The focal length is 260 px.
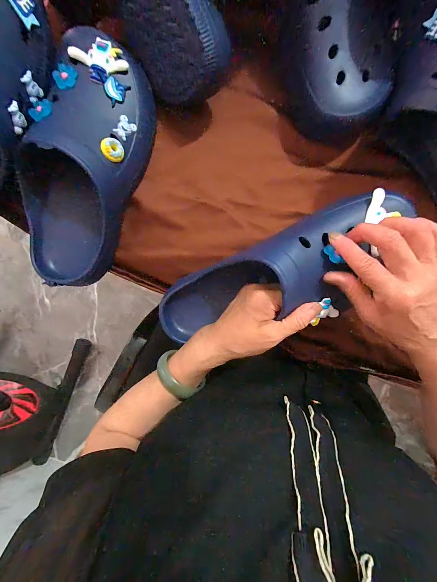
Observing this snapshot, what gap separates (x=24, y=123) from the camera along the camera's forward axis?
26.2 cm

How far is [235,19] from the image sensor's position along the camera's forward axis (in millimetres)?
295

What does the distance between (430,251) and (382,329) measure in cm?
7.8

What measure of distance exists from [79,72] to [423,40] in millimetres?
363

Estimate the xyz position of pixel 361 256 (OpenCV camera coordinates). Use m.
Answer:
(0.127, -0.031, 0.228)

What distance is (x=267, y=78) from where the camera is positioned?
0.322 metres

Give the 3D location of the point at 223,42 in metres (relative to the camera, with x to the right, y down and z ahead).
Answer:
(0.006, -0.298, 0.307)

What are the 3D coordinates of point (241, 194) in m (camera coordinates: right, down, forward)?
(0.030, -0.127, 0.339)

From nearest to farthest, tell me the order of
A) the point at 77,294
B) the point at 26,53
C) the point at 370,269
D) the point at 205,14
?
the point at 370,269
the point at 26,53
the point at 205,14
the point at 77,294

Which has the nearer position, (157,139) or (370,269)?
(370,269)

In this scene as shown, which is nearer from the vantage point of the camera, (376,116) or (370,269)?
(370,269)

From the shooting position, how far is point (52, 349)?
1.016 meters

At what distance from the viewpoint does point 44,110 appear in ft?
0.884

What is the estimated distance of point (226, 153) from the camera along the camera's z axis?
340 millimetres

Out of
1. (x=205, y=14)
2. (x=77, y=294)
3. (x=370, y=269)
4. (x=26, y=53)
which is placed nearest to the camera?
(x=370, y=269)

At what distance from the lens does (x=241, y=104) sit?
13.13 inches

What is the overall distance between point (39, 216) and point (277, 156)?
30.8 centimetres

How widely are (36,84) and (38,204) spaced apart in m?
0.123

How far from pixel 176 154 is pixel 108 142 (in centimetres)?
9.5

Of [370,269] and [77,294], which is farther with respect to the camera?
[77,294]

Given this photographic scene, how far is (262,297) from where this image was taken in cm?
25.3

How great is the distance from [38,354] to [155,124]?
102.4 centimetres

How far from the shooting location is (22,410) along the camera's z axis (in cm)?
74.1
